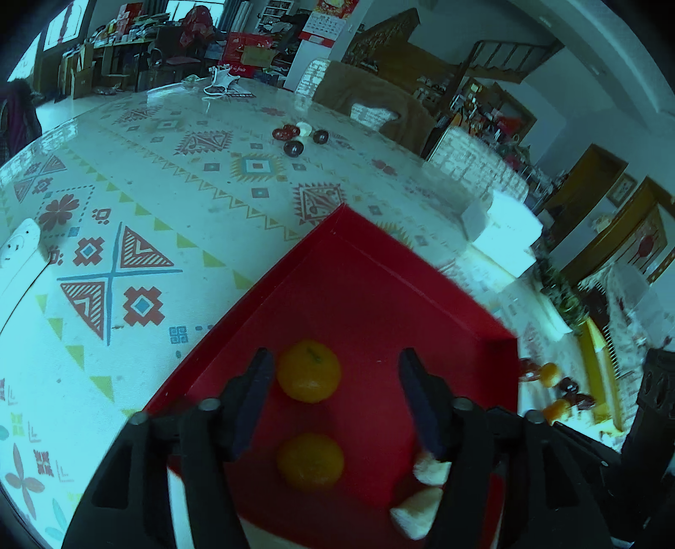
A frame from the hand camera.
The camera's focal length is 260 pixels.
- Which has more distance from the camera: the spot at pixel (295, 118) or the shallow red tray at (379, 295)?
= spot at pixel (295, 118)
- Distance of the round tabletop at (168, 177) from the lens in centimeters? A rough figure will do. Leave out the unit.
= 21
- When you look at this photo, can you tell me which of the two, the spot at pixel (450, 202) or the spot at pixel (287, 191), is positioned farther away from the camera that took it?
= spot at pixel (450, 202)
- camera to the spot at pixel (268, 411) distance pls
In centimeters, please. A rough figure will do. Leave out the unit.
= 13
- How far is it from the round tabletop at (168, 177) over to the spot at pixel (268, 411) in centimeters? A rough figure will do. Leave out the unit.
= 24
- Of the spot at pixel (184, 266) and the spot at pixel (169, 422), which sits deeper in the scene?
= spot at pixel (184, 266)
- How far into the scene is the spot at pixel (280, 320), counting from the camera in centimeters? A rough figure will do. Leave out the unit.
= 17
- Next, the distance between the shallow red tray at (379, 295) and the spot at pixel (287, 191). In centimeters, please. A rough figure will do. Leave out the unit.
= 15
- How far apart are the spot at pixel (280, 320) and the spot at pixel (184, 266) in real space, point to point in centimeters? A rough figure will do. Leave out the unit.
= 8
